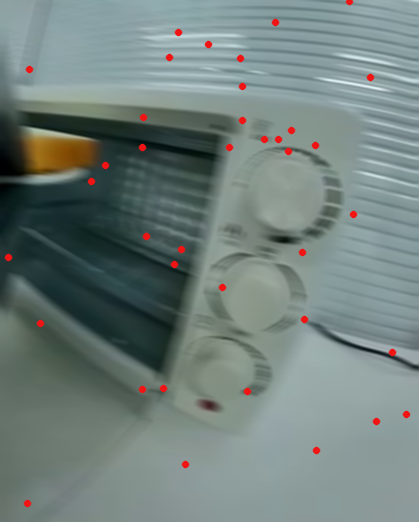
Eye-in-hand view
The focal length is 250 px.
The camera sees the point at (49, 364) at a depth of 23.2 cm.
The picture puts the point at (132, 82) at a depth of 41.3 cm.
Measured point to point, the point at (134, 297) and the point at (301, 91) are 40.6 cm apart.
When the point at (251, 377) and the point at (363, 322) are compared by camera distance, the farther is the point at (363, 322).
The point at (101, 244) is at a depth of 44.3 cm.
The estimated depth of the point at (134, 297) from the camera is 31.6 cm.
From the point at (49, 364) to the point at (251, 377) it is 19.5 cm.
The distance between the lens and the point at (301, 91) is 35.0 cm.
